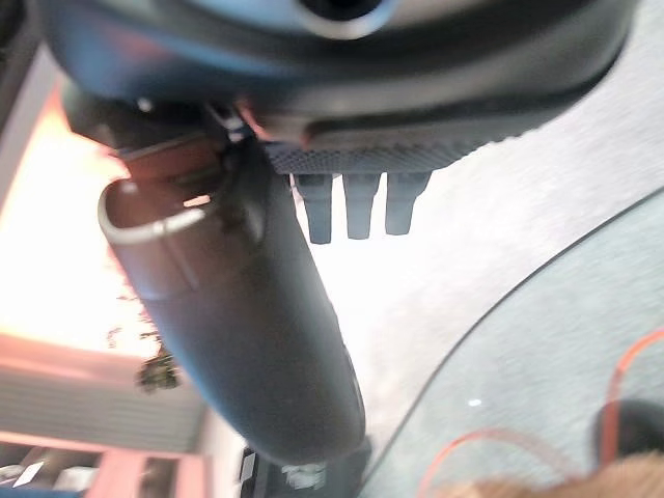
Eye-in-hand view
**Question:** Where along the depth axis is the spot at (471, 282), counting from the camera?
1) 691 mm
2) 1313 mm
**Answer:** 1)

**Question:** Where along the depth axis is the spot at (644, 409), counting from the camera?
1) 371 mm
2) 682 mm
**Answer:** 1)

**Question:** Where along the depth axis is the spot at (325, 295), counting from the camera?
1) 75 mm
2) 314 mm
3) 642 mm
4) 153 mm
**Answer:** 1)

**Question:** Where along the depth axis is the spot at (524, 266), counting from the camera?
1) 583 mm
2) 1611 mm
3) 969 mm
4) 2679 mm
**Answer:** 1)

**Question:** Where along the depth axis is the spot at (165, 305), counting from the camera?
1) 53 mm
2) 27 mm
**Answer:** 1)

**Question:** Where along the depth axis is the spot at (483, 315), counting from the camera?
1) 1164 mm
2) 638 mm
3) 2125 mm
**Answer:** 2)

